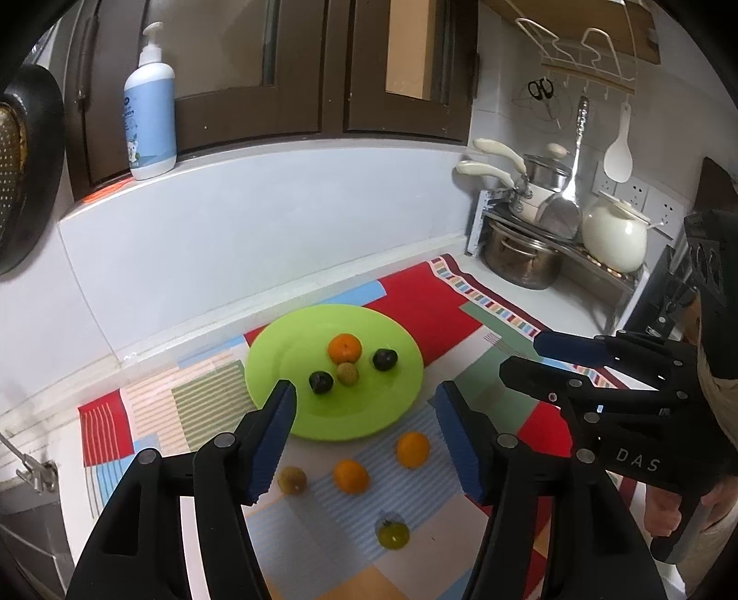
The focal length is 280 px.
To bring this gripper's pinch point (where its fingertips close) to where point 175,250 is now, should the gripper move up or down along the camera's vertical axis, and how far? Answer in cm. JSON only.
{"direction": "up", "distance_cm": 10.7}

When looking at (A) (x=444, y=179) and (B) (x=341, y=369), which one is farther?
(A) (x=444, y=179)

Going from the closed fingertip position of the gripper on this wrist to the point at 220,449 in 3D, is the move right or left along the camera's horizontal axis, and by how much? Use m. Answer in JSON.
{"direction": "left", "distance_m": 0.042}

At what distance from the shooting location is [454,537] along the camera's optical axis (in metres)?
0.194

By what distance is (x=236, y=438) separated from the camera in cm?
7.4

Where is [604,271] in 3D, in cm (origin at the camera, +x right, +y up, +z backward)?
(44.2, 7.8, -38.5)

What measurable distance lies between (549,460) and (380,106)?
0.512 metres

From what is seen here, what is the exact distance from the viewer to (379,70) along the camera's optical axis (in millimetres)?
341

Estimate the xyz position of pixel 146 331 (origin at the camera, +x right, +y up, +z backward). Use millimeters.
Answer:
(-282, -23, -284)

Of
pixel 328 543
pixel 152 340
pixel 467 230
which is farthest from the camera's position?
pixel 467 230

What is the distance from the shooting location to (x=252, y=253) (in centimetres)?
33.9

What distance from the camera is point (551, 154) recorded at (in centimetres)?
43.6

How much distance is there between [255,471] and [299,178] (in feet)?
1.103

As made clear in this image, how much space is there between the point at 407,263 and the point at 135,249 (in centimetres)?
44.5

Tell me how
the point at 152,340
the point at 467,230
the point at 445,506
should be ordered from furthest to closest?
the point at 467,230
the point at 152,340
the point at 445,506

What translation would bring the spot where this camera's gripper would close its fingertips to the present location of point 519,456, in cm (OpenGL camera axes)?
(4.4, -0.6, 6.5)

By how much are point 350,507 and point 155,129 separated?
0.422 metres

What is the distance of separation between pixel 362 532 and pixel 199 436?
201 millimetres

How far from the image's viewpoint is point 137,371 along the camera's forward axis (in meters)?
0.280

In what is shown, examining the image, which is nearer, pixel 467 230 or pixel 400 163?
pixel 400 163

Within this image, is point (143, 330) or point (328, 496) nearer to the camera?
point (328, 496)

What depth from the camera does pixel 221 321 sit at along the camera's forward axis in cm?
35.0

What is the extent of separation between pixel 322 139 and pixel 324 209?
11.6 centimetres

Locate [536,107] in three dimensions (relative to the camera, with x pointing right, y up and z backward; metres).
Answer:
(0.388, 0.471, -0.431)

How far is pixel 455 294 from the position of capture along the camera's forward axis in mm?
506

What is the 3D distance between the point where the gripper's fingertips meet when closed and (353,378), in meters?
0.195

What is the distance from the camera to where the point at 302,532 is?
0.195 meters
